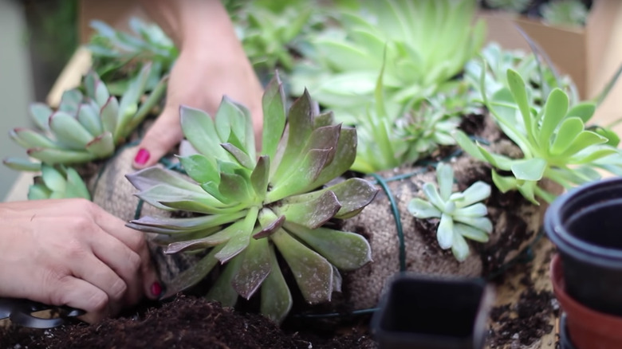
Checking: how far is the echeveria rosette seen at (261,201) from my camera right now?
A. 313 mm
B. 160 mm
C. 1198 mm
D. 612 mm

D

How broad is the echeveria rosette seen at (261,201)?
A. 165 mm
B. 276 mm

A

